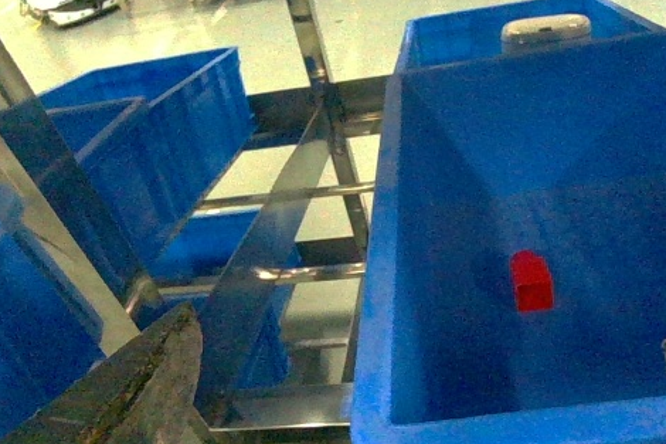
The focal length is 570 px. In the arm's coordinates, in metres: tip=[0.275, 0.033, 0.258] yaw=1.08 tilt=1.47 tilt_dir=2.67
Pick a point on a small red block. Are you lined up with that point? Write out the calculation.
Small red block: at (533, 281)
Where the gripper would land if it went straight down: below the image
Gap right in the image ≈ 0.065 m
Gap up in the image ≈ 0.292 m
Image right, in the arm's axes = (cos(yaw), sin(yaw)) = (cos(1.08), sin(1.08)) = (0.471, 0.882)
Image up, in the arm's axes = (-sin(yaw), cos(yaw)) = (-0.882, 0.471)
Move = gap right * image right + gap up * image up = 0.065 * (0.471, 0.882) + 0.292 * (-0.882, 0.471) = (-0.227, 0.195) m
New position = tip + move = (0.275, 0.033) + (-0.227, 0.195) = (0.048, 0.228) m
Length of the move = sqrt((-0.227)^2 + 0.195^2) = 0.299 m
Lined up (within 0.02 m)? 0.299 >= 0.02, so no
